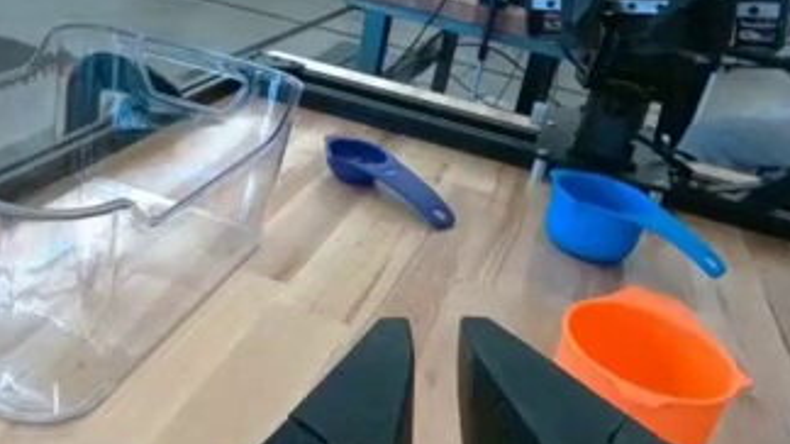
Operator: How far sideways must you move the gripper to be aligned with the basket at pixel x=15, y=215? Answer in a sentence.
Robot: To line the gripper up with the basket at pixel x=15, y=215, it needs to move 0.141 m to the left.
Operator: Compute the lateral displacement of the orange cup from the center of the fingertips. Answer in a sentence.
Robot: For the fingers to line up with the orange cup, the hand should shift 0.130 m to the right.
